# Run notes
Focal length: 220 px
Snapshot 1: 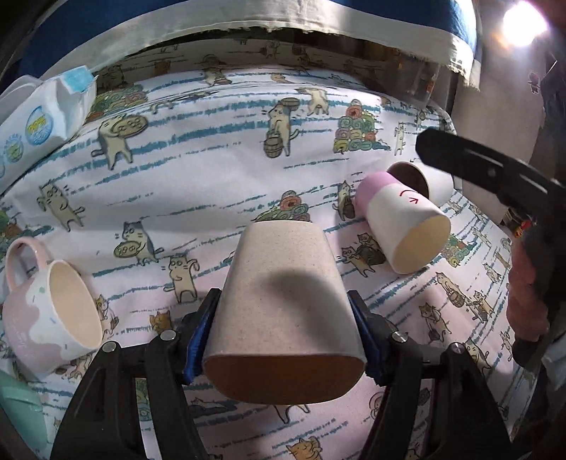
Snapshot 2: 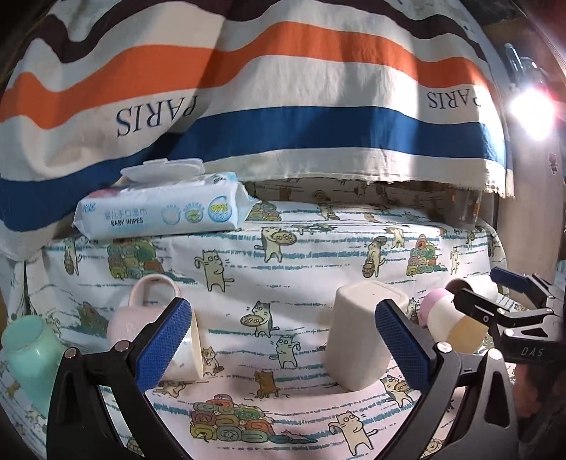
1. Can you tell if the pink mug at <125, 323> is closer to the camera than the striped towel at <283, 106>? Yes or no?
Yes.
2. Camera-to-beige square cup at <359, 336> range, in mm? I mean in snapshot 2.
173
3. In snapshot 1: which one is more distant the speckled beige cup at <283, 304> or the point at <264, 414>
point at <264, 414>
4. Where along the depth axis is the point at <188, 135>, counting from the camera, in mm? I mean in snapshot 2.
251
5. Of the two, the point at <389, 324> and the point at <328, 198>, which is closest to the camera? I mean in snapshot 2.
point at <389, 324>
